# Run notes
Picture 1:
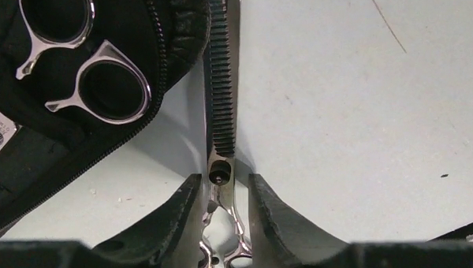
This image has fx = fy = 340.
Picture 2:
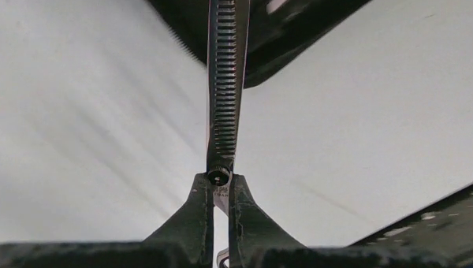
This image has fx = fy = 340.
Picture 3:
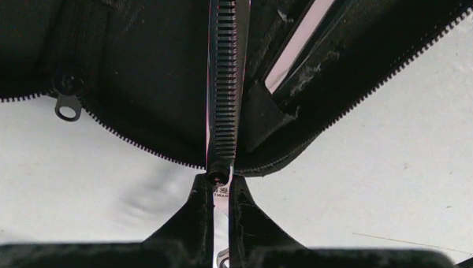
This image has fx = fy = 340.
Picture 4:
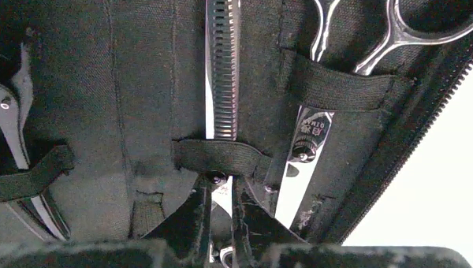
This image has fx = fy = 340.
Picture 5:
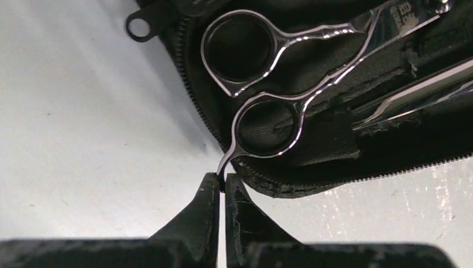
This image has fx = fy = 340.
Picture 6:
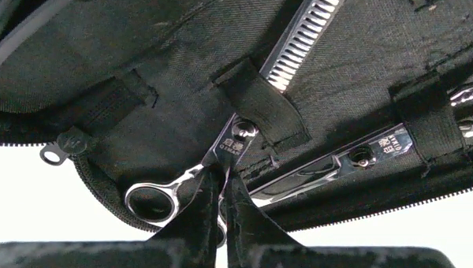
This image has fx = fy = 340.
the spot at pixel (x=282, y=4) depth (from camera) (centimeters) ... 10.0
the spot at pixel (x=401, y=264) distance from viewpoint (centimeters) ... 3.2
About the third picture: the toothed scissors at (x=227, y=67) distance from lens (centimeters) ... 11.5
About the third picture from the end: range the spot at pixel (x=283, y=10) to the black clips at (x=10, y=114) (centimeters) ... 8.9
